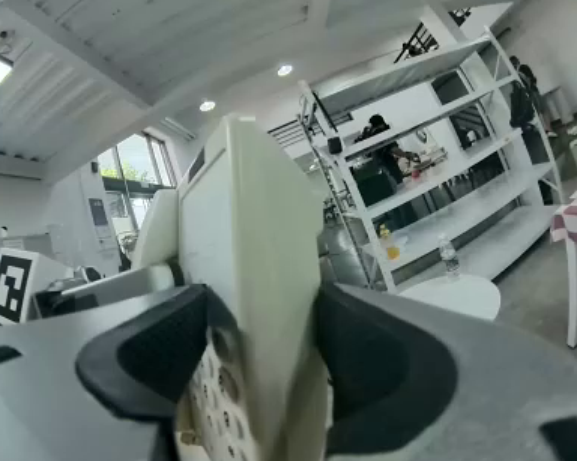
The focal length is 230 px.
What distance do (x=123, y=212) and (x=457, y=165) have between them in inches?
212.12

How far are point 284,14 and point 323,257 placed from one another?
2.404m

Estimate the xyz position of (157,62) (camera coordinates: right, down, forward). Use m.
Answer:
(-1.186, -1.492, 1.469)

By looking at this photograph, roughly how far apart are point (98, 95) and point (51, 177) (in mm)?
1461

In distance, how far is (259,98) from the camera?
20.454ft

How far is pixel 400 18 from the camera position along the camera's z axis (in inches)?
68.95

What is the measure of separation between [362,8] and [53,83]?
3.146m

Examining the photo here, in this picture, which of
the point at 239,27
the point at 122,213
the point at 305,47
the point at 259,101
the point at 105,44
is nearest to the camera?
the point at 105,44

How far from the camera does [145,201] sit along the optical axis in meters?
4.898

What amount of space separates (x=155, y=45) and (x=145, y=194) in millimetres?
4426

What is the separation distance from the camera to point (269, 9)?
4.636 feet

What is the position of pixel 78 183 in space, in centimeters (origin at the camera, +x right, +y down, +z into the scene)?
(-327.7, -56.5, 264.1)

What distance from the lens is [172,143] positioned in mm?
6707

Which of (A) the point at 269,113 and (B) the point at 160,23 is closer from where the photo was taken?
(B) the point at 160,23

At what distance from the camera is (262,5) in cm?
132.9

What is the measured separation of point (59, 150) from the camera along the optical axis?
1893 millimetres

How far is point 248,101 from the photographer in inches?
247.26

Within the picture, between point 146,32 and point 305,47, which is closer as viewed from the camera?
point 146,32

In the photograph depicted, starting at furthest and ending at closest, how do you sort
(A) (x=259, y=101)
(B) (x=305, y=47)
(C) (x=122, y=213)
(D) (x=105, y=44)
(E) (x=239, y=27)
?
(A) (x=259, y=101)
(C) (x=122, y=213)
(B) (x=305, y=47)
(E) (x=239, y=27)
(D) (x=105, y=44)

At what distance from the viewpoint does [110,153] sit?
3.855 meters

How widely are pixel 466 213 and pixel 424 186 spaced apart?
57.1 centimetres

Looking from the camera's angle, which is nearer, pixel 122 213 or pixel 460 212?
pixel 460 212

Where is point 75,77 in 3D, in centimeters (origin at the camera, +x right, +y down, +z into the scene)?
(-178.1, -119.5, 111.0)
